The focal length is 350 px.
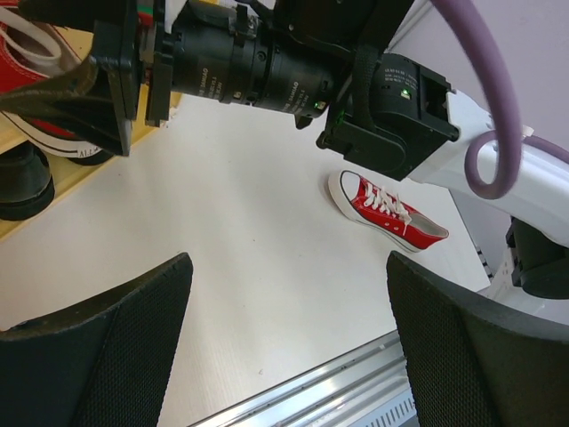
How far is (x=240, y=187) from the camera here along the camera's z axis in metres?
0.566

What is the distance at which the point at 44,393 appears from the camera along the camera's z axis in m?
0.068

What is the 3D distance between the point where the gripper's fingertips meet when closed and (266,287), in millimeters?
384

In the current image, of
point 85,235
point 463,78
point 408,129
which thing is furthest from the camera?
point 463,78

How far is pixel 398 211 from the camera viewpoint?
641mm

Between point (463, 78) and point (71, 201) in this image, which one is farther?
point (463, 78)

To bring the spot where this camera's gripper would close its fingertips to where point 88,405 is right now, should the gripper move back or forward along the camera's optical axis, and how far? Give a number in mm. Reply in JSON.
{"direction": "back", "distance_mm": 68}

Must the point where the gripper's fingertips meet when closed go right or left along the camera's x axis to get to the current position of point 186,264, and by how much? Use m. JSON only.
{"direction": "left", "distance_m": 0.042}

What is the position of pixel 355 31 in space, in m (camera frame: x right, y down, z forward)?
(0.036, -0.101, 0.191)

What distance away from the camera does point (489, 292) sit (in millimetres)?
486

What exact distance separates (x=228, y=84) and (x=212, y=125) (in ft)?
1.274

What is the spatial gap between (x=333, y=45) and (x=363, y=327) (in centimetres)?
48.8

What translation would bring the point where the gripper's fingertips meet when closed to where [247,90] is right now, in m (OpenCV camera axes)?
(-0.024, -0.096, 0.068)

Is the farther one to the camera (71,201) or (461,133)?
(71,201)

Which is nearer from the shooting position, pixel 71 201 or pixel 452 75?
pixel 71 201

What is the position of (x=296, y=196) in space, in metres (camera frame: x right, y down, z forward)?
(0.012, -0.033, 0.614)

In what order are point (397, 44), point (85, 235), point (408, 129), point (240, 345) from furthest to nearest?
point (397, 44)
point (240, 345)
point (85, 235)
point (408, 129)

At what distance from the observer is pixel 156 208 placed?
1.594 ft

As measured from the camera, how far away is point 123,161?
48.7cm

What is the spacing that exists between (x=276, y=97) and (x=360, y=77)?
0.176 ft

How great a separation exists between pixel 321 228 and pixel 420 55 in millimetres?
661

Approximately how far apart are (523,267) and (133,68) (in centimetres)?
39.0

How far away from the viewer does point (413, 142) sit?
0.232 metres

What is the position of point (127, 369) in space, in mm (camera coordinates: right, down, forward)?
(-46, 44, 98)

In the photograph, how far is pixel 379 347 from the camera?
0.582m

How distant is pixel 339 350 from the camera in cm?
54.3

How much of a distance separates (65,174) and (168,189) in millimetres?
129
